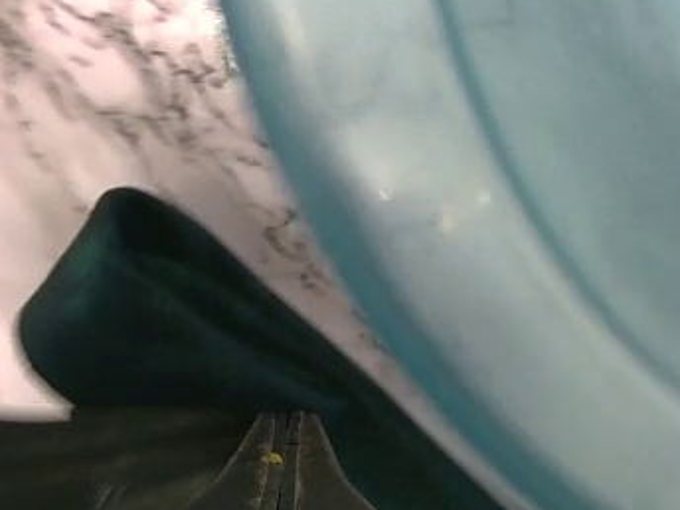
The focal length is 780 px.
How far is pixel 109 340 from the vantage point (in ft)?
0.456

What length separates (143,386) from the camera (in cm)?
14.1

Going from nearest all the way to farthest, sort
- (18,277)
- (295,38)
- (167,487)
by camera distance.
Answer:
(167,487)
(295,38)
(18,277)

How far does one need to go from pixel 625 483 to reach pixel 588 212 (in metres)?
0.052

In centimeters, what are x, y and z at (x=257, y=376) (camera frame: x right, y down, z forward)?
(-1.5, 2.2, 14.2)

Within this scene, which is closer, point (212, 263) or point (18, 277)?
point (212, 263)

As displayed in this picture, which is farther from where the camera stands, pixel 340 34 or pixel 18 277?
pixel 18 277

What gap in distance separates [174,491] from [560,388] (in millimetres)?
72

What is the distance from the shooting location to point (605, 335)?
138mm

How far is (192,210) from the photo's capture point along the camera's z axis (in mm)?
161

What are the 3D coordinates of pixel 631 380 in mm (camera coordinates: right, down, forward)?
(52, 22, 138)

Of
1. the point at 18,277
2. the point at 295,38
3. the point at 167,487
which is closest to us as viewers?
the point at 167,487

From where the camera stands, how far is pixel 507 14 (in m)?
0.130

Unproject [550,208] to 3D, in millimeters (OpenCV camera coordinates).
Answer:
(36, -8, 135)

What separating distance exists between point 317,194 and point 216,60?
0.032 m

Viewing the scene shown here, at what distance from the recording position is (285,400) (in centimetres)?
14.2

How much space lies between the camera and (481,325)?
145 mm

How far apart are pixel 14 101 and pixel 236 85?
5.5cm

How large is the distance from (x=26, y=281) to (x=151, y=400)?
6.2 centimetres

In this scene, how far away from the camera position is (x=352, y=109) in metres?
0.144

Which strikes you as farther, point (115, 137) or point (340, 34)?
point (115, 137)

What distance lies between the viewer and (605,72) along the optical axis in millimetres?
127
